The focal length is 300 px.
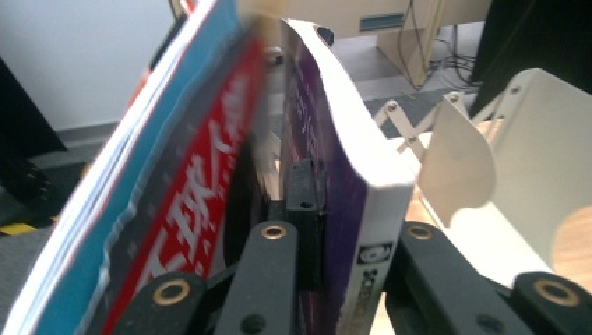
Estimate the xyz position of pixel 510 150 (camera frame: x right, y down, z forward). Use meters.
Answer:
(0.248, -0.020, 0.349)

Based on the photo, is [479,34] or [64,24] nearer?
[64,24]

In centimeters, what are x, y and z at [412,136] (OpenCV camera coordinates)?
(12.9, -3.5, 33.7)

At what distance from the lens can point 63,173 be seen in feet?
4.545

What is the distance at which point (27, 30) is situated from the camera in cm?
118.0

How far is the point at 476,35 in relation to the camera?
182.3 cm

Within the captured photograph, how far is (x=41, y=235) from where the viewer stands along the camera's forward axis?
3.828 feet

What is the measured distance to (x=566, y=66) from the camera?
4.292ft

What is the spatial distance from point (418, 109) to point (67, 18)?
160.8 centimetres

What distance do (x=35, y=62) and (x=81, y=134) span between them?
1.269ft

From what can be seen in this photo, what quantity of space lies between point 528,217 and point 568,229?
0.070m

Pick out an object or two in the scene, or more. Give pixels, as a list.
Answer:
- purple-covered book [321,131]

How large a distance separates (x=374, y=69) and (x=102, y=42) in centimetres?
144.9

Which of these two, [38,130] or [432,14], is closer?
[38,130]

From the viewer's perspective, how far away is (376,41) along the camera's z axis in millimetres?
2067

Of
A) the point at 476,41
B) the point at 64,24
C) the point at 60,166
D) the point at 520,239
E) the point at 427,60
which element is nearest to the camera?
the point at 520,239

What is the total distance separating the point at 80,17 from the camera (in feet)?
3.883

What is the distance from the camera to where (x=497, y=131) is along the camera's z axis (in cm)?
35.4
